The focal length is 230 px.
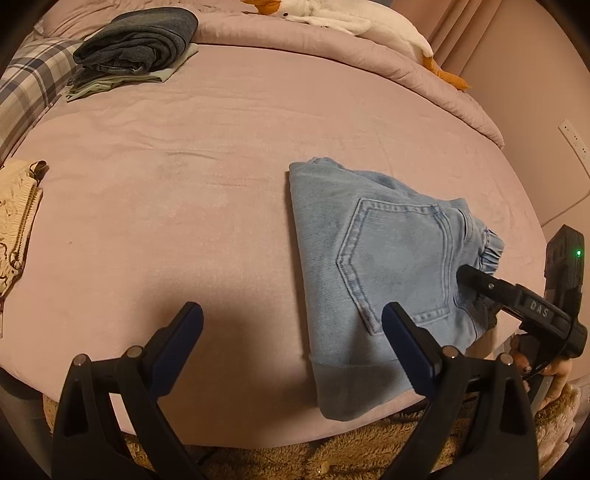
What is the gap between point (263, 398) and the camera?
0.411ft

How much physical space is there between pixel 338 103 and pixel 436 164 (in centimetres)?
19.8

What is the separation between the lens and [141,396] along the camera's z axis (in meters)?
0.043

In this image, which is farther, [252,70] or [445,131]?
[445,131]

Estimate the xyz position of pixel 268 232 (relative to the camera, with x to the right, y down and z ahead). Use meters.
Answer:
(-0.022, -0.008, 0.184)

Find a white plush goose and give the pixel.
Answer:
[353,18]

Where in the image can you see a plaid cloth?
(33, 85)

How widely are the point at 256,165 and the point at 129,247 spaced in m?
0.141

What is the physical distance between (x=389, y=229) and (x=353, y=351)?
0.089 m

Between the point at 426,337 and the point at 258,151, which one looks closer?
the point at 426,337

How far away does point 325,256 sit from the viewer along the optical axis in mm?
146

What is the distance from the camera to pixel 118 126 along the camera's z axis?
0.640 feet

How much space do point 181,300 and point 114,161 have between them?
0.174 meters

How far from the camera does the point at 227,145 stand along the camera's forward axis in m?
0.218

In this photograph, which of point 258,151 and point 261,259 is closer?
point 261,259

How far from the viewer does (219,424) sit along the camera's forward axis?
4.27 inches

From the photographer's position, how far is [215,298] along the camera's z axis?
5.89 inches

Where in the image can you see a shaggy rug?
(332, 454)

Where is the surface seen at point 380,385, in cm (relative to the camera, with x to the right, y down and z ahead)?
(5.3, 8.9, 11.3)

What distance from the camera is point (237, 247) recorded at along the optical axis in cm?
17.1
